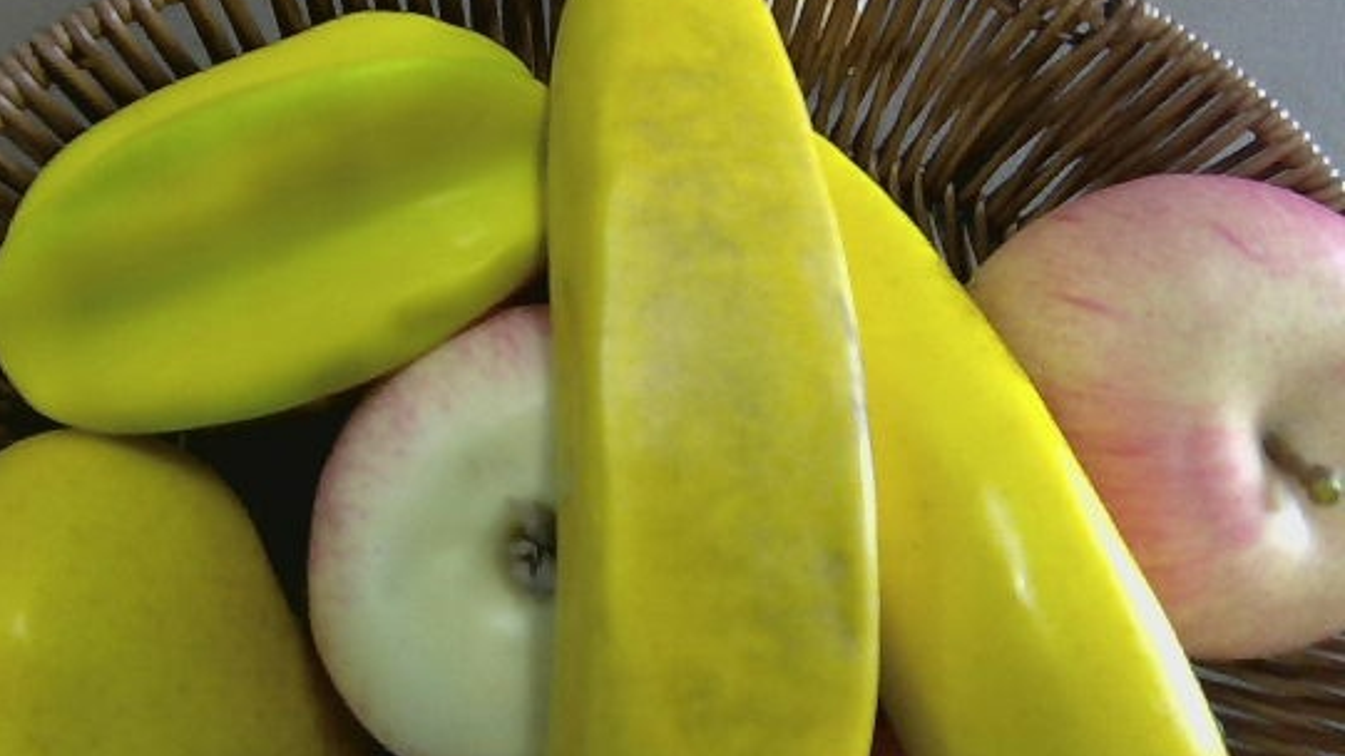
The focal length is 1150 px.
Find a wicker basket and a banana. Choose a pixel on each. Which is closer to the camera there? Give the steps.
Wicker basket: pixel (1000, 83), depth ≈ 24.1 cm
Banana: pixel (712, 690), depth ≈ 13.3 cm
Depths: 13.3 < 24.1
Closer to the camera: banana
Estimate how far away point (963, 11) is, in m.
0.23
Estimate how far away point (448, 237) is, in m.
0.18
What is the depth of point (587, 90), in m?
0.17
